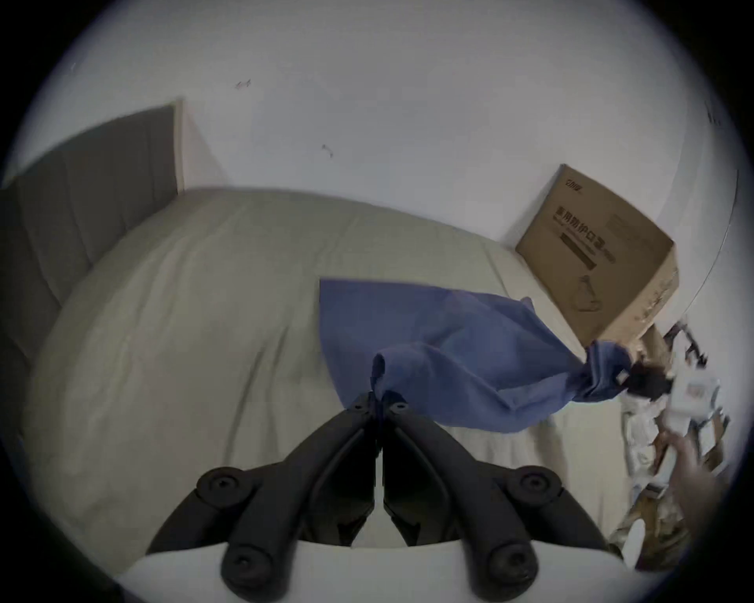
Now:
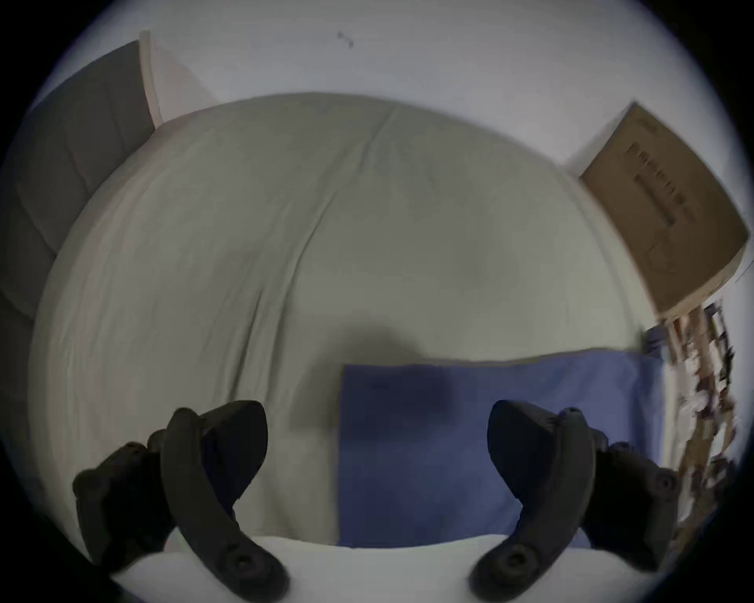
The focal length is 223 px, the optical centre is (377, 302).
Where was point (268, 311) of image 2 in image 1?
[283, 325]
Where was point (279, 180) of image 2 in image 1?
[286, 268]
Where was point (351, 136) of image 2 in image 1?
[325, 243]
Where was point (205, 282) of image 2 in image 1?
[253, 311]
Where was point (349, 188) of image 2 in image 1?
[320, 277]
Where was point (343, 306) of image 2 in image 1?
[313, 326]
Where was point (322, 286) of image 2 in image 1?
[305, 318]
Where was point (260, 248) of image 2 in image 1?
[278, 300]
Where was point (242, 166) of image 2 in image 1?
[265, 255]
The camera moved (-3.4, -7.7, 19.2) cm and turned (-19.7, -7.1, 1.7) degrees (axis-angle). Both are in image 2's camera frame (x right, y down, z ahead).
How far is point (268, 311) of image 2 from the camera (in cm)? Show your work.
Match in image 1: (283, 325)
Lens distortion: too large to triangulate
Depth: about 12.4 cm
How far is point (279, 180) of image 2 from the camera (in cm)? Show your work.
Match in image 1: (286, 268)
Lens distortion: too large to triangulate
Depth: about 17.9 cm
